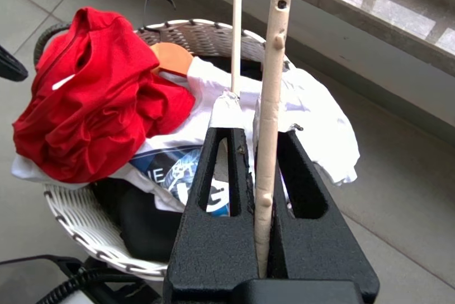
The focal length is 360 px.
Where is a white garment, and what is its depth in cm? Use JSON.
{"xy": [159, 170], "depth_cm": 44.7}
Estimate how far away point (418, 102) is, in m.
0.670
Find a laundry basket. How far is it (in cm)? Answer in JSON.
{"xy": [204, 36], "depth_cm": 53.6}
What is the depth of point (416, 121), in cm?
72.9
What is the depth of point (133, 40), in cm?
44.7
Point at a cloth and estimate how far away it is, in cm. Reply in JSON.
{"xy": [102, 106], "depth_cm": 40.6}
